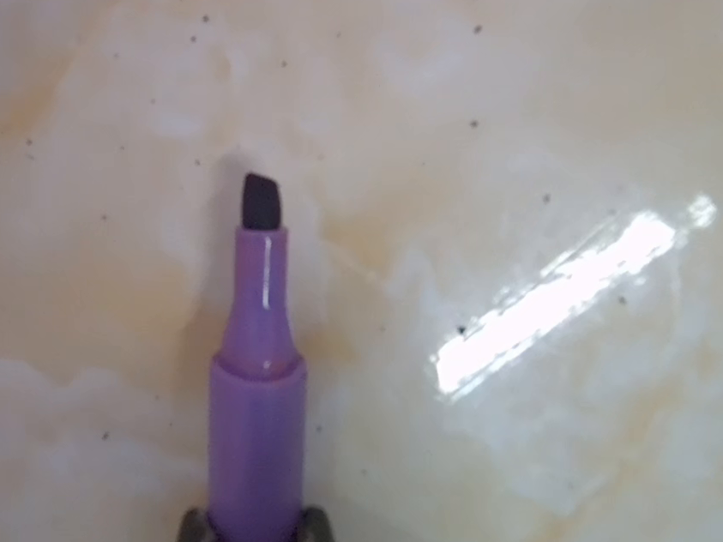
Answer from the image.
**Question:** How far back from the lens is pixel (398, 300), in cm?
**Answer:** 9.8 cm

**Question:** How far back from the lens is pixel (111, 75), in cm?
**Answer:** 8.4 cm

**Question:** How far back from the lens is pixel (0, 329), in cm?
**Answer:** 9.0 cm

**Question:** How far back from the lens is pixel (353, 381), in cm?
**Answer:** 9.9 cm

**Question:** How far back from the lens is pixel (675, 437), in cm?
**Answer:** 10.8 cm

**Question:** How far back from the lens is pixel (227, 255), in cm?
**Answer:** 9.2 cm

